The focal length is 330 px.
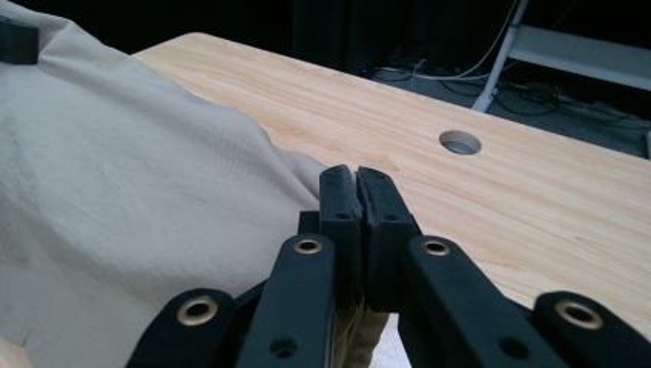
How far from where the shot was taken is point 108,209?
0.134 metres

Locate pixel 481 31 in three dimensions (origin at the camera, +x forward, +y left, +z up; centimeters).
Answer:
(179.0, -84.5, 82.4)

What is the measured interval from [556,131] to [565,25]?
540mm

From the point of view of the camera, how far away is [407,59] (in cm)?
206.9

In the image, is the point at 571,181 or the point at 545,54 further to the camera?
the point at 545,54

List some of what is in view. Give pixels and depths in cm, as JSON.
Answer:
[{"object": "cloth", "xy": [123, 190], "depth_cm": 14.2}]

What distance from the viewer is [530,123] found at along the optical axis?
1.618m

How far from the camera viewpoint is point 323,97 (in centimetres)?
47.4

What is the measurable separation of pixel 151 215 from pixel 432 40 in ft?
6.957

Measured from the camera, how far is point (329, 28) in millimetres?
1457

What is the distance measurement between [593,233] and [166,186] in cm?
35.3

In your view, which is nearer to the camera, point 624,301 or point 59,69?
point 59,69

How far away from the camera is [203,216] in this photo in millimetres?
132

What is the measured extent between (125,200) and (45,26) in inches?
5.27

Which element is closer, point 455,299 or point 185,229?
point 455,299

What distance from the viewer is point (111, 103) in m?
0.177

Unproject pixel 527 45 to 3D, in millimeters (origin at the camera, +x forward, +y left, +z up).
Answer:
(1574, -962, 659)

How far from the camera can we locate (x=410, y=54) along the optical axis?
2061 millimetres
